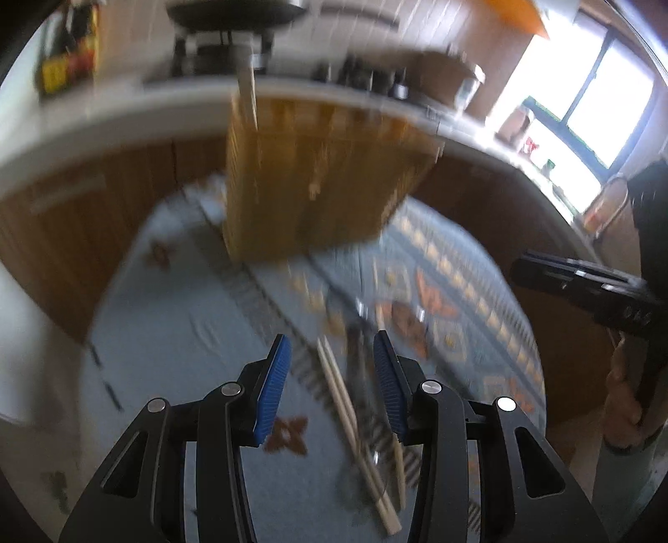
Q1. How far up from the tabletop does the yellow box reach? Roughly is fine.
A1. 14 cm

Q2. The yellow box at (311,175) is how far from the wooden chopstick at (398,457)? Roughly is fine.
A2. 24 cm

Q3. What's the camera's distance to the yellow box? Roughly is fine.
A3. 18 cm

